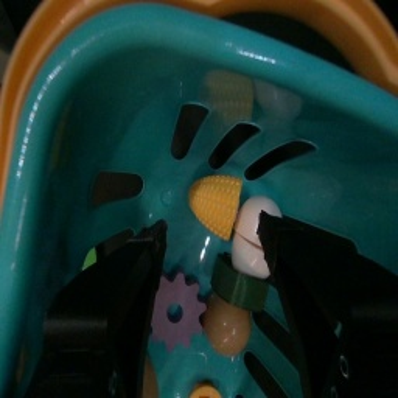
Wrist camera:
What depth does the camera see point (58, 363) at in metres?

approx. 0.069 m

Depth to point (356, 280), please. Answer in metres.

approx. 0.076 m

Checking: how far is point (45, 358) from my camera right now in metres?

approx. 0.070 m

